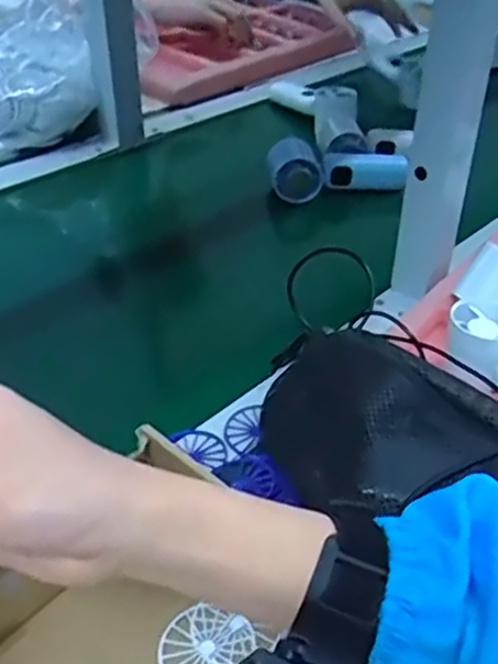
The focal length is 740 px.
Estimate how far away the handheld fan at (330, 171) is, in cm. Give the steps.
Endpoints: (266, 161), (405, 184)
Physical span: about 15.6 cm
Span in the image = sqrt((405 - 266)^2 + (184 - 161)^2) = 141 px
Depth = focal length * physical span / span in the image = 740 * 15.6 / 141 = 81.9 cm
